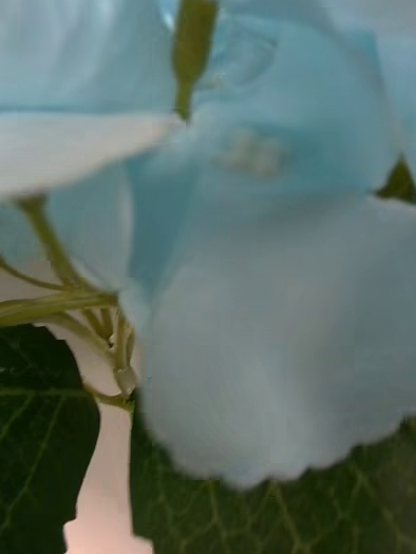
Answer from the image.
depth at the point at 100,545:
0.139 m
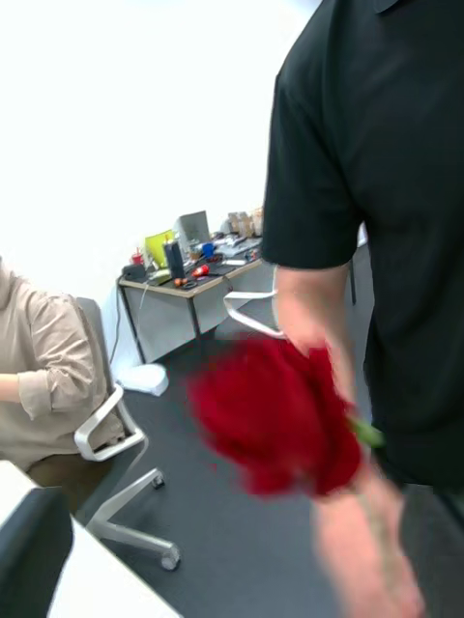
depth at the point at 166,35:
2.420 m
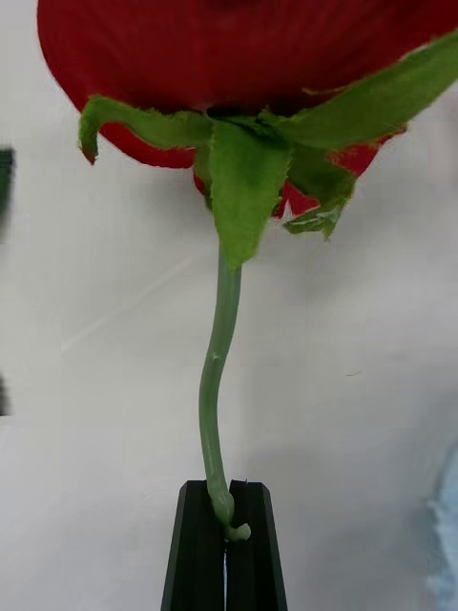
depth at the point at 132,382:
0.150 m
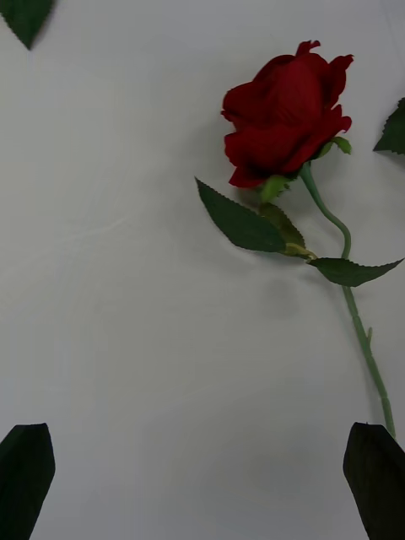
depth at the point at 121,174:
0.239 m
